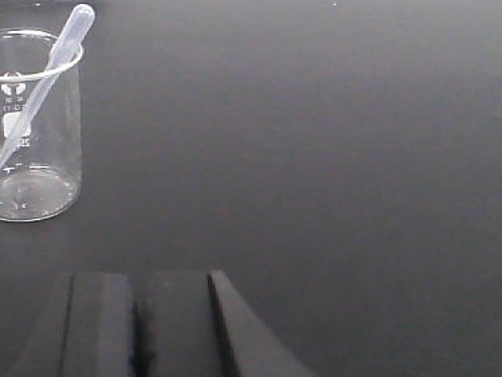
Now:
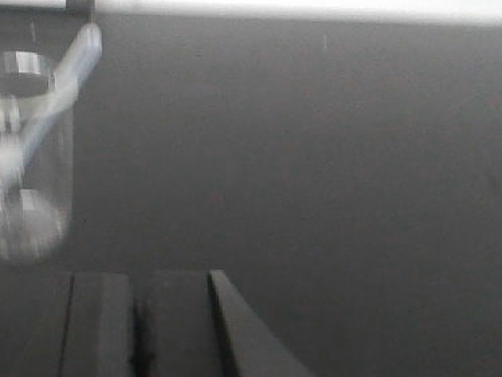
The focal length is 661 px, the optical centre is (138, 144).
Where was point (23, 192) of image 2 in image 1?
[32, 161]
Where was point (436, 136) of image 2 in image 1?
[449, 92]
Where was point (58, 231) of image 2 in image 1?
[68, 196]
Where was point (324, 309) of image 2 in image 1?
[336, 267]
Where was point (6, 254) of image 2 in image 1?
[16, 219]
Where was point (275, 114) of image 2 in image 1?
[284, 77]
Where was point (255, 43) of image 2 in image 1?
[262, 7]
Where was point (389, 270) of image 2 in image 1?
[402, 227]
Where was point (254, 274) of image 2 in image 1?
[265, 235]
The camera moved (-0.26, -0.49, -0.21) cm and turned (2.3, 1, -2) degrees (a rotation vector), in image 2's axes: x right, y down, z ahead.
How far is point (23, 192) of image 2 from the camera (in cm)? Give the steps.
Match in image 1: (32, 161)
Lens distortion: small
With the camera's turn undone = (32, 161) rotated by (-2.3, -1, 2) degrees = (19, 184)
Shift in y = 184 - 192 = -8 px, too small to triangulate
Estimated depth: about 37.2 cm
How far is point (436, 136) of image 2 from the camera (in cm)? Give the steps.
Match in image 1: (449, 92)
Lens distortion: small
With the camera's turn undone = (449, 92) rotated by (-2.3, -1, 2) degrees = (436, 129)
Shift in y = 129 - 136 = -7 px, too small to triangulate
Estimated depth: about 54.9 cm
